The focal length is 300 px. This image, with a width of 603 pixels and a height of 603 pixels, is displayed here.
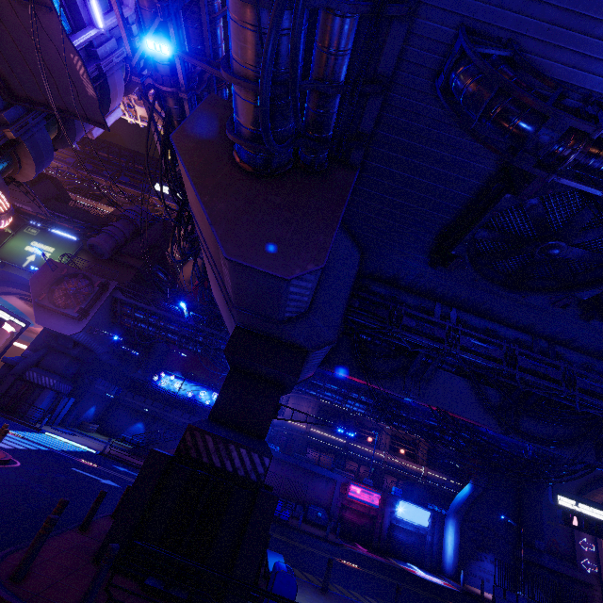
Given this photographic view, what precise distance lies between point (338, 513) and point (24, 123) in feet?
120

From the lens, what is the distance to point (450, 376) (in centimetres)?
1589

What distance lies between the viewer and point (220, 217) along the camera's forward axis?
8180 millimetres

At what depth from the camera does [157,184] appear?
199 feet

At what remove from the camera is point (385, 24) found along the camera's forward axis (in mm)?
6789

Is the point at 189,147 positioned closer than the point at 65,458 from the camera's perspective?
Yes

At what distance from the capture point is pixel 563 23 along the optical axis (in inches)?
242

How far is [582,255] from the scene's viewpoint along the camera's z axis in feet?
30.4

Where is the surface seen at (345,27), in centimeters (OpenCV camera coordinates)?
(92, -578, 636)

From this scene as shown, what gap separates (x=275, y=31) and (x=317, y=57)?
8.72ft

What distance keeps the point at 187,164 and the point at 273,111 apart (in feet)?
10.2

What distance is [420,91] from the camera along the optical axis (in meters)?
7.92

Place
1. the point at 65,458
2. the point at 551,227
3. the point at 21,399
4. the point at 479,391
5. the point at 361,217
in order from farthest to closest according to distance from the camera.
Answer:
the point at 21,399
the point at 65,458
the point at 479,391
the point at 361,217
the point at 551,227

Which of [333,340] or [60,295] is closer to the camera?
[333,340]

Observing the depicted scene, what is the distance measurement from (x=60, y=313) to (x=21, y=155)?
16959 millimetres

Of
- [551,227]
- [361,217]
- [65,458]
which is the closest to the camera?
[551,227]

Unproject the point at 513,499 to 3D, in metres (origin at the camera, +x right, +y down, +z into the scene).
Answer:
(21.44, 20.01, 30.42)

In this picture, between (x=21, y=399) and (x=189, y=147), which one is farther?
(x=21, y=399)

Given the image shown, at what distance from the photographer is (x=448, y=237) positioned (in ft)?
37.3

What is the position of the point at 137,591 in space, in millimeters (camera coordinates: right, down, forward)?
(-3836, 6760, 7035)

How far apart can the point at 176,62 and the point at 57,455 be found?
21860 mm

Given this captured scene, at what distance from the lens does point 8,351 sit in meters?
69.8

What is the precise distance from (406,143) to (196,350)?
1052 inches
